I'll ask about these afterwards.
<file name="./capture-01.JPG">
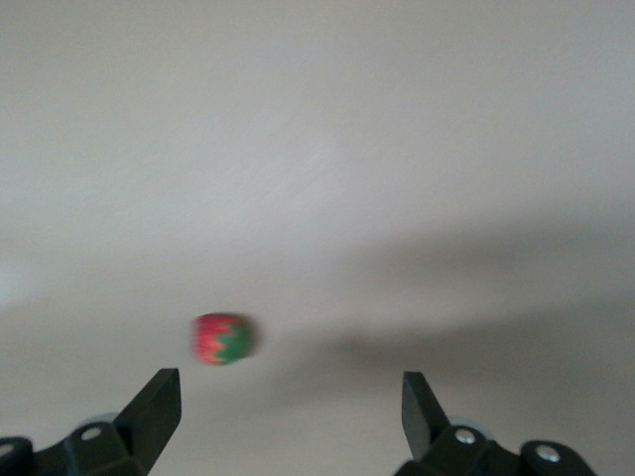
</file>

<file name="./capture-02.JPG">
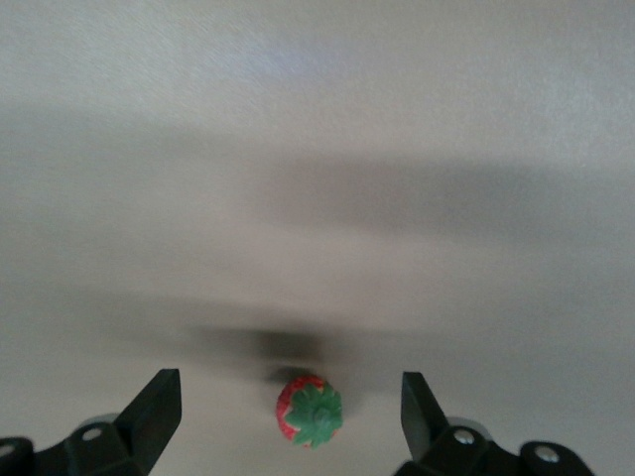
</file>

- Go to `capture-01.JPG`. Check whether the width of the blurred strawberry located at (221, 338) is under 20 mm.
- No
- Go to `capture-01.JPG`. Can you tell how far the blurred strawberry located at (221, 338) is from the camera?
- 258 mm
